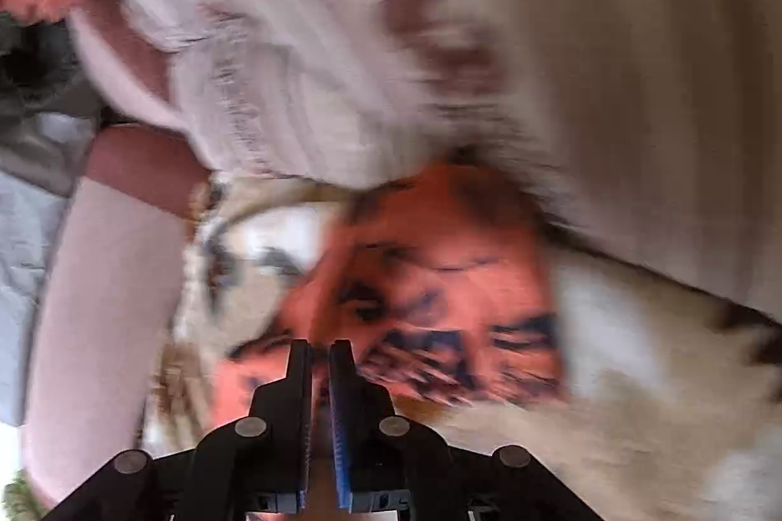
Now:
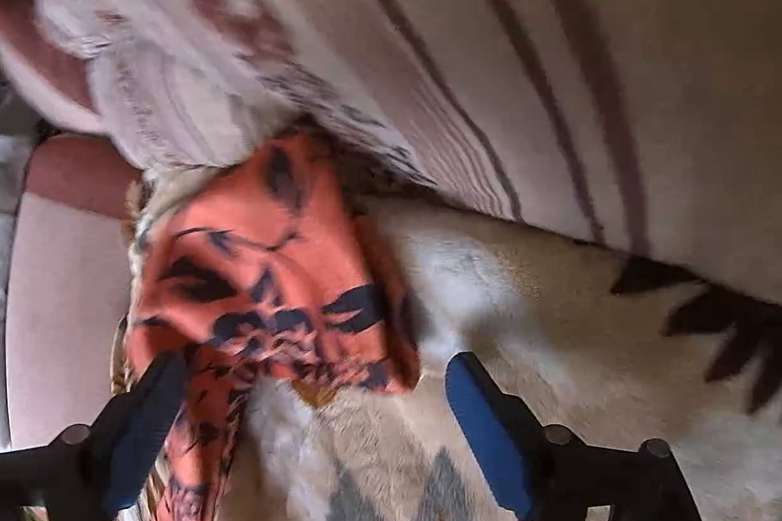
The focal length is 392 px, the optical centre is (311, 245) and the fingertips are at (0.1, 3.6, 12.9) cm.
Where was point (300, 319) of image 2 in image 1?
[448, 340]
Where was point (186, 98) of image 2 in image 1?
[310, 108]
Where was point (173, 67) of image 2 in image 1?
[300, 75]
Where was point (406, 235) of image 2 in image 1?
[558, 270]
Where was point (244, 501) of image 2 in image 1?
[320, 517]
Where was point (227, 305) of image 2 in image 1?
[378, 318]
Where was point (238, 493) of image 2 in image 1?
[313, 510]
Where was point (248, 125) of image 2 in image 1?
[385, 146]
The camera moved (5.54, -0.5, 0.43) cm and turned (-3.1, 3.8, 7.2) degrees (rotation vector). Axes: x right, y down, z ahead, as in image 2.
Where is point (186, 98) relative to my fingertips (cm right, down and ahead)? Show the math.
Same point in image 1: (310, 108)
Lens distortion: too large to triangulate
Estimated depth ~ 25.5 cm
Right of the camera ~ -8.9 cm
Down from the camera ~ -10.5 cm
From the fingertips = (right, down, depth) - fingertips = (-8.9, -10.5, 25.5) - (0.1, 3.6, 12.9) = (-9.0, -14.1, 12.6) cm
Is that point where the fingertips would close? no
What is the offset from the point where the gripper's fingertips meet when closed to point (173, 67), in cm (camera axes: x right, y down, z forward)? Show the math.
Same point in image 1: (300, 75)
Lens distortion: too large to triangulate
Estimated depth ~ 24.4 cm
Right of the camera ~ -9.8 cm
Down from the camera ~ -12.6 cm
From the fingertips = (right, down, depth) - fingertips = (-9.8, -12.6, 24.4) - (0.1, 3.6, 12.9) = (-9.9, -16.2, 11.5) cm
Is that point where the fingertips would close? no
